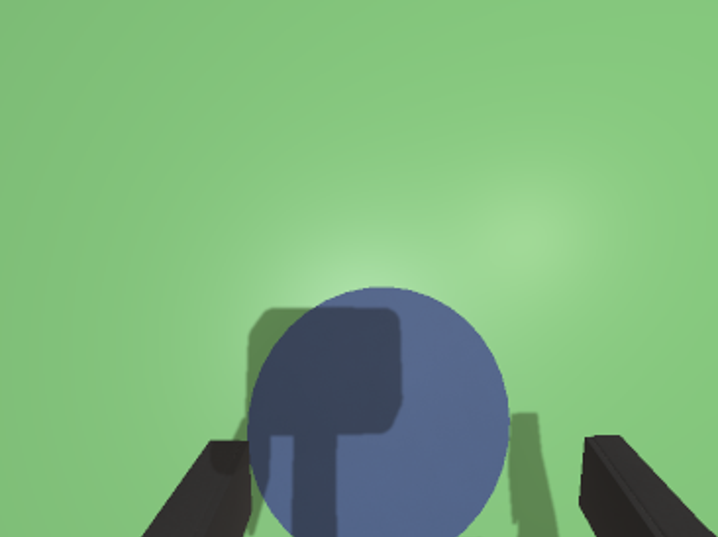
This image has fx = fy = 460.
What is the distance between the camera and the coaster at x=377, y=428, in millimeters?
176 millimeters
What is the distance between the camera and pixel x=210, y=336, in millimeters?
185 millimeters
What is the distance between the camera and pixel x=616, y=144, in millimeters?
201 millimeters
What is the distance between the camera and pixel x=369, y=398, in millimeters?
178 millimeters
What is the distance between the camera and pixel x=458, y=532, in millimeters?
171 millimeters
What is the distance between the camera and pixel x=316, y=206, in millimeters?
193 millimeters
